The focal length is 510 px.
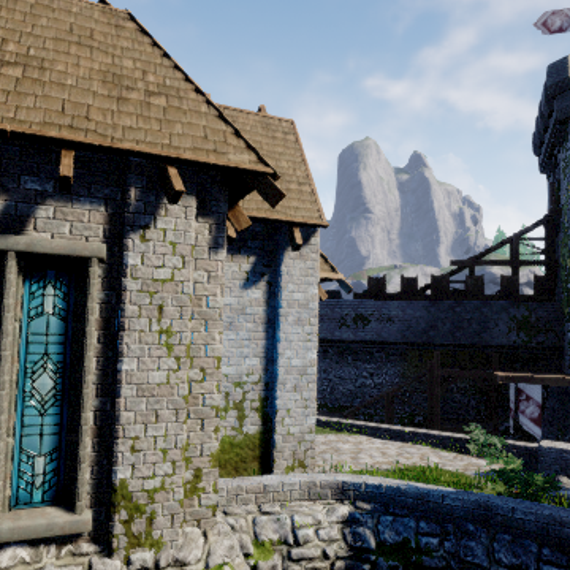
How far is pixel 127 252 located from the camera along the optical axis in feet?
23.7

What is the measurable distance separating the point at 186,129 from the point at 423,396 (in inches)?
1059

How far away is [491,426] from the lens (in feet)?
90.0

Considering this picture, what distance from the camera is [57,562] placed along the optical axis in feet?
21.9

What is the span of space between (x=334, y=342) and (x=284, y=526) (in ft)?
77.9

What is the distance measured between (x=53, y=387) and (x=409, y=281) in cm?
2767

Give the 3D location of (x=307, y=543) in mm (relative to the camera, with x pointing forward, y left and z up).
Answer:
(8868, -407, -4606)

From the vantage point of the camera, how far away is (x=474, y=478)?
11.5 metres

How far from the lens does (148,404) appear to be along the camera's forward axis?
719 cm

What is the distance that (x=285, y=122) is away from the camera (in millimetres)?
13581

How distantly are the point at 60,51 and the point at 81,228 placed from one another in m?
2.91

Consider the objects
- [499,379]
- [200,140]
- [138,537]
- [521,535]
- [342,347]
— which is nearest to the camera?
[138,537]

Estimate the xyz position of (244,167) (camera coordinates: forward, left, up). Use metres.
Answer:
(7.66, 0.60, 1.76)

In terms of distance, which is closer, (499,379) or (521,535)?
(521,535)

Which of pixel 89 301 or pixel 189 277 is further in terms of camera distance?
pixel 189 277

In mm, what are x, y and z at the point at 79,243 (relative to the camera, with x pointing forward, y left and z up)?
(7056, 2825, 568)

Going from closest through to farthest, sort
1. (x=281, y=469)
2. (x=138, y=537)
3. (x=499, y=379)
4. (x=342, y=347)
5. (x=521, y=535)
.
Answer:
(x=138, y=537) < (x=521, y=535) < (x=281, y=469) < (x=499, y=379) < (x=342, y=347)

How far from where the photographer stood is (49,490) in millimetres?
6939

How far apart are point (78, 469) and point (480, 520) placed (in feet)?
22.0

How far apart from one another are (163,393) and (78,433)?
124cm

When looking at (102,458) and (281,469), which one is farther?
(281,469)

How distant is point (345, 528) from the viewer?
9224 mm

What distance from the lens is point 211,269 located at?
25.9ft
